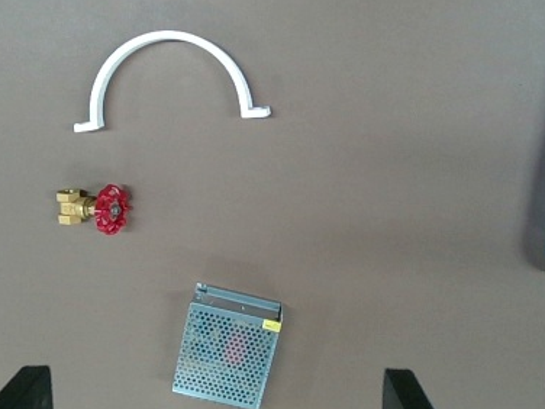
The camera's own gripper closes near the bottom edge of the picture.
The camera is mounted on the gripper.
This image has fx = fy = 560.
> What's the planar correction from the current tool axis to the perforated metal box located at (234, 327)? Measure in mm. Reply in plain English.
Aligning the claw with the perforated metal box located at (234, 327) in the gripper's own frame takes 10 millimeters left and 122 millimeters down.
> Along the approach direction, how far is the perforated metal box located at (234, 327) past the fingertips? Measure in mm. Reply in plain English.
In the gripper's forward direction, the gap from the tips to the perforated metal box located at (234, 327) measures 421 millimeters.
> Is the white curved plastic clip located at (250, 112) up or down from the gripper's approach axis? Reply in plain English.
To aim directly at the white curved plastic clip located at (250, 112), the end effector must shift, in its own frame, up.
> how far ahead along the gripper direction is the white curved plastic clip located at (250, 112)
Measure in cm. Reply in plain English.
Along the tool axis, the white curved plastic clip located at (250, 112) sits beyond the tool tip by 39.9 centimeters.
